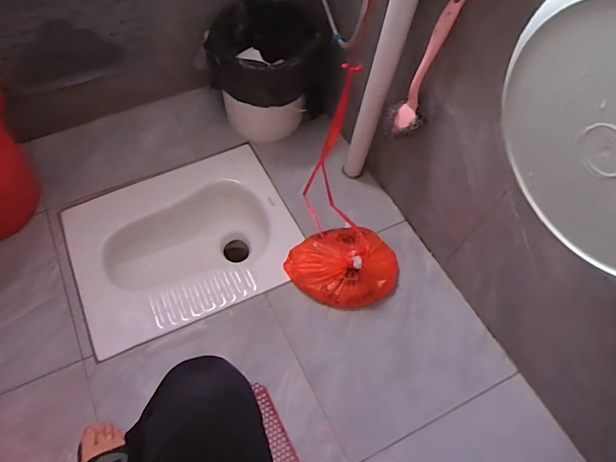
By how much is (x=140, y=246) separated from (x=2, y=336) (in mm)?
345

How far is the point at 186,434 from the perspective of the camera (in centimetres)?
45.8

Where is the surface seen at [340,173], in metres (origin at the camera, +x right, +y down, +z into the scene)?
(0.083, -0.152, 1.106)

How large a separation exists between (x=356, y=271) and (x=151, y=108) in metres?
0.750

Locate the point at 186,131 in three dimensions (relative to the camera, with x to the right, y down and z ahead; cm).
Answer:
(-33.6, -27.3, 111.4)

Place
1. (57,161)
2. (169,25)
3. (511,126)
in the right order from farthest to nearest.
(169,25) > (57,161) > (511,126)

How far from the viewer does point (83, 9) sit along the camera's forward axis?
0.934 meters

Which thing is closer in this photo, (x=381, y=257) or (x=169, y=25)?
(x=381, y=257)

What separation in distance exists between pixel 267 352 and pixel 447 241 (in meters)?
0.459

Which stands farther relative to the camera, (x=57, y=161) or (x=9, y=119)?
(x=57, y=161)

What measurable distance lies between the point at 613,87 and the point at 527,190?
0.152 meters

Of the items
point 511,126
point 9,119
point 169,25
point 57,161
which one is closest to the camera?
point 511,126

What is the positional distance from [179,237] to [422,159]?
0.617 meters

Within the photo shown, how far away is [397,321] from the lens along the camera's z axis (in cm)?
91.9

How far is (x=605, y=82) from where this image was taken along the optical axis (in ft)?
1.118

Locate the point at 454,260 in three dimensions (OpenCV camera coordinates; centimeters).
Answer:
(32.0, 6.4, 95.5)

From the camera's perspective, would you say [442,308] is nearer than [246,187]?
Yes

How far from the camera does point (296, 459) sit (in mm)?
765

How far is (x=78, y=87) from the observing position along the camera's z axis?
1048 mm

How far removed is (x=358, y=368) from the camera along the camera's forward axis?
0.870 m

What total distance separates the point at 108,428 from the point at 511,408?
764 mm

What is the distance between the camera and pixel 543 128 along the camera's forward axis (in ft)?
1.372

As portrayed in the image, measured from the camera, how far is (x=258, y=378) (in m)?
0.823
